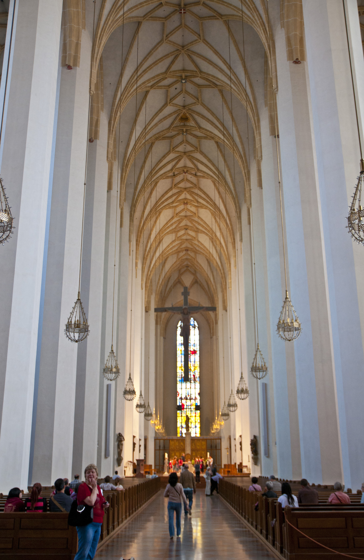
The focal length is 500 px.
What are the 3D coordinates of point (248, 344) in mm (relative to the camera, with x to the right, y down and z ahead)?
(2945, 2859, 21859)

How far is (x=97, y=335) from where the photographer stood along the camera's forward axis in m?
14.9

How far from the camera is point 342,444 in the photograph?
8086 mm

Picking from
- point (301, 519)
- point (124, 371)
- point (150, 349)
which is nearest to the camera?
point (301, 519)

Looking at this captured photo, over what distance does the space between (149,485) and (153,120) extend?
49.1ft

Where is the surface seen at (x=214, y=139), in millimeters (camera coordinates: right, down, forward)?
(1531, -6542, 23188)

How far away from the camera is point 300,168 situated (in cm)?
1216

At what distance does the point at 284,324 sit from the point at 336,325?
162 cm

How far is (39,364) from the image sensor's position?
1103 cm

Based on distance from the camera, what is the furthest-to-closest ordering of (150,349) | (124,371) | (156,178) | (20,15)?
(150,349), (156,178), (124,371), (20,15)

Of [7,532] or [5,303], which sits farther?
[5,303]

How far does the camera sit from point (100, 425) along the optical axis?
55.1 ft

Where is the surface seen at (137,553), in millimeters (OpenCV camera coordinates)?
(-592, 3614, 6574)

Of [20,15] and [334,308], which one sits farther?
[20,15]

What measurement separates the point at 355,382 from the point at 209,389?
1366 inches

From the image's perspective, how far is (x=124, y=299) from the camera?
2281cm

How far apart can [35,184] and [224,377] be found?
90.0ft

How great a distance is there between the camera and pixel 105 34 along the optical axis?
48.8ft

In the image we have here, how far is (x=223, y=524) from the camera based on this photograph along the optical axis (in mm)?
9773

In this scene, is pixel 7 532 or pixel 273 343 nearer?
pixel 7 532

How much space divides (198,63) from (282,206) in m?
8.51

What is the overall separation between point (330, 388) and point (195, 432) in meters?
31.8

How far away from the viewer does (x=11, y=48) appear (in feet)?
31.5
